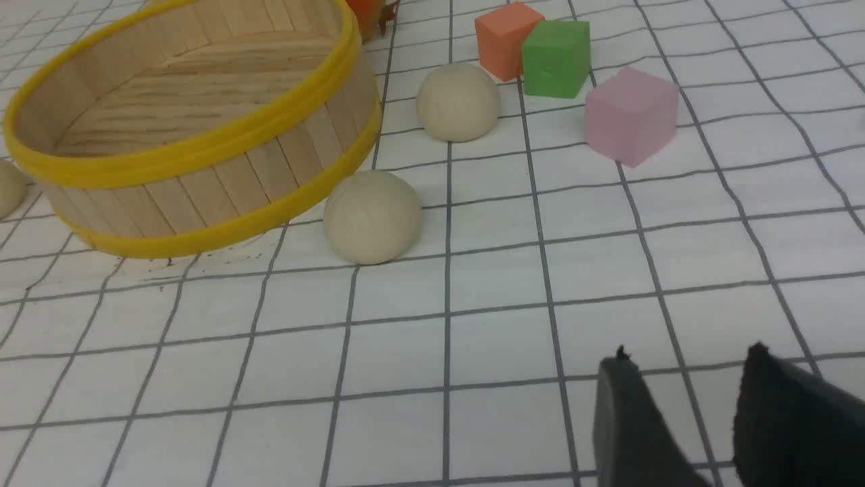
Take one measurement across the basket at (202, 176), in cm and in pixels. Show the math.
Real size ~ 20.0 cm
Edge pixels: (31, 176), (368, 65)
Size in pixels = sqrt((368 - 31)**2 + (176 - 65)**2) = 355 px
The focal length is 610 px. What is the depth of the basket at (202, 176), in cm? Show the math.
Depth = focal length * real size / size in pixels = 610 * 20.0 / 355 = 34.4 cm
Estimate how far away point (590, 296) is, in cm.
27.5
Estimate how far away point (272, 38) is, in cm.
45.9
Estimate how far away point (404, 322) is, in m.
0.29
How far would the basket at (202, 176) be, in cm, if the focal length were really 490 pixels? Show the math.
Depth = focal length * real size / size in pixels = 490 * 20.0 / 355 = 27.6 cm
